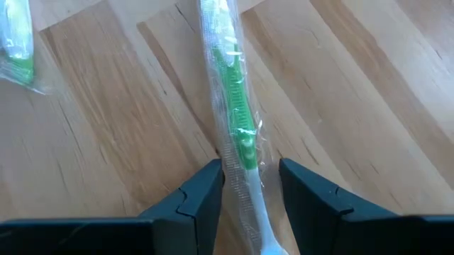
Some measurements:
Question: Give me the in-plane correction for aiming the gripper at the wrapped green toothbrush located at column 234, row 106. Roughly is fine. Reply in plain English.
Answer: It needs 0.01 meters left and 0.03 meters up.

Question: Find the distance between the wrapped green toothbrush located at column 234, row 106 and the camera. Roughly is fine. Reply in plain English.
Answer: I'd say 0.10 meters.

